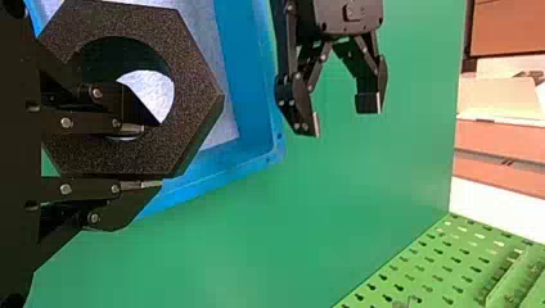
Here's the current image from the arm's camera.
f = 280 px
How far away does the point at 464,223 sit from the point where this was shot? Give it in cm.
about 91.2 centimeters

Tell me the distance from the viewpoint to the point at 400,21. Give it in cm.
about 61.6 centimeters

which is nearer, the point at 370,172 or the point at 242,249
the point at 242,249

